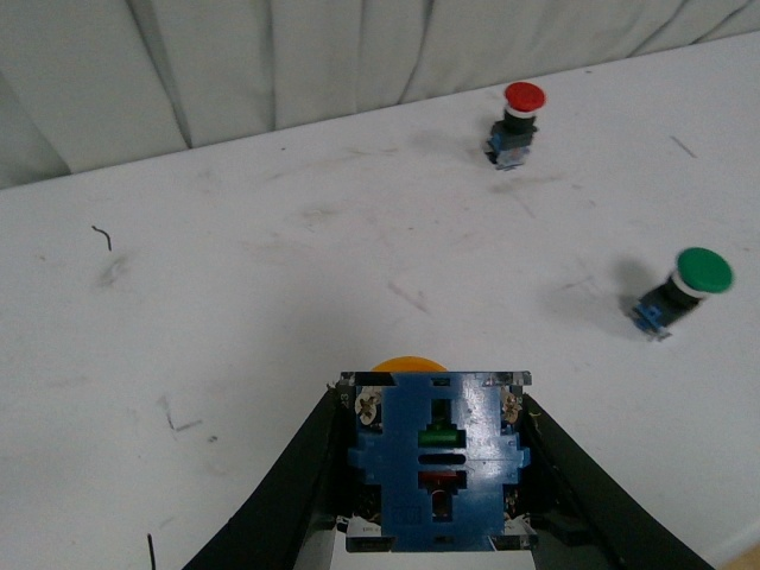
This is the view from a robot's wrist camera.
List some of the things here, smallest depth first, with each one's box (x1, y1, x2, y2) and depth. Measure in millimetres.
green push button switch: [677, 247, 733, 293], 323 mm
grey curtain: [0, 0, 760, 188], 357 mm

